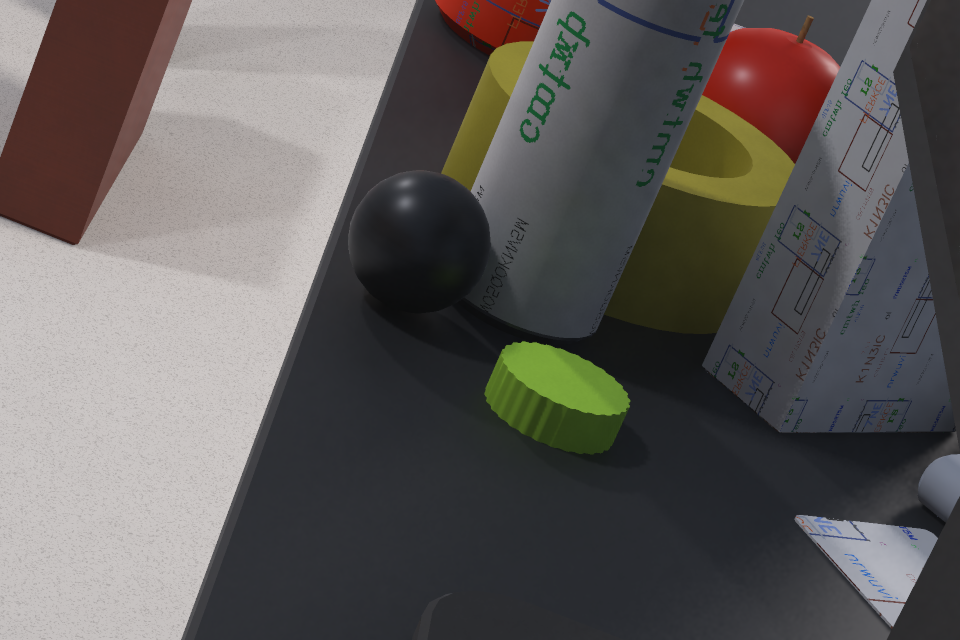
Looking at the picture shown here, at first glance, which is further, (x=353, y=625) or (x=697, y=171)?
(x=697, y=171)

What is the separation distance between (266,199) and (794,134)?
71.45 inches

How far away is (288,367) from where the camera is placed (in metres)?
0.886

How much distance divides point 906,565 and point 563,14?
0.191 meters

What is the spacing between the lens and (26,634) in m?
2.070

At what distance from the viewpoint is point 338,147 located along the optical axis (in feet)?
10.175

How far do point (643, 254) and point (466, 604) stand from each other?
25.2 centimetres

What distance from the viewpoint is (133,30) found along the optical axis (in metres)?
2.573

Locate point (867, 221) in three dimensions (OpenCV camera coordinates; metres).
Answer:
(0.117, -0.030, 0.955)

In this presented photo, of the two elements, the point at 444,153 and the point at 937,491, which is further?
the point at 444,153

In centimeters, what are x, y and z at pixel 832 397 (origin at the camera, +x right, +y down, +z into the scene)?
(11.0, 2.4, 98.6)

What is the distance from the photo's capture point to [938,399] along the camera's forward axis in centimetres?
102.2

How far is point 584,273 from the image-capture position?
958mm

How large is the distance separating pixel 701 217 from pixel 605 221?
0.061 meters

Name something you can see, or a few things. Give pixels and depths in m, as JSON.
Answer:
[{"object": "cap", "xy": [557, 398], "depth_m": 0.903}]

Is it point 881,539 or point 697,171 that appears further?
point 697,171

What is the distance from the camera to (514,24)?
1194mm

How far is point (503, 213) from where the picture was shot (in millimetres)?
955
